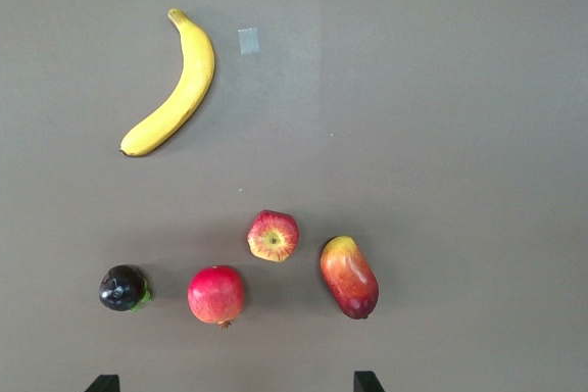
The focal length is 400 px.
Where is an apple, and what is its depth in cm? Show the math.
Location: (274, 235)
Opposite edges: (249, 231), (297, 241)
Apparent size = sqrt((297 - 249)^2 + (241 - 231)^2) = 49 px
Physical size: about 6.2 cm
Depth = focal length * physical size / apparent size = 400 * 6.2 / 49 = 50.6 cm
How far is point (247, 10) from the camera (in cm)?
49.4
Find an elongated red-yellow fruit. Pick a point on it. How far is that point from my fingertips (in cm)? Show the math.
Where the fingertips would meet: pixel (239, 381), depth: about 16.4 cm
Elongated red-yellow fruit: pixel (348, 276), depth: about 52.3 cm
Ahead = object depth - fingertip depth = 52.3 - 16.4 = 35.9 cm
Right of the fingertips: about 12.1 cm
Down from the fingertips: about -0.4 cm
Total distance = sqrt(ahead^2 + right^2 + down^2) = sqrt(35.9^2 + 12.1^2 + (-0.4)^2) = 37.9 cm
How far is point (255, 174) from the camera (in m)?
0.54
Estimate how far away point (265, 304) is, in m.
0.59
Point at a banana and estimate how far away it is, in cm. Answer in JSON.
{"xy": [164, 120], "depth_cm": 49.1}
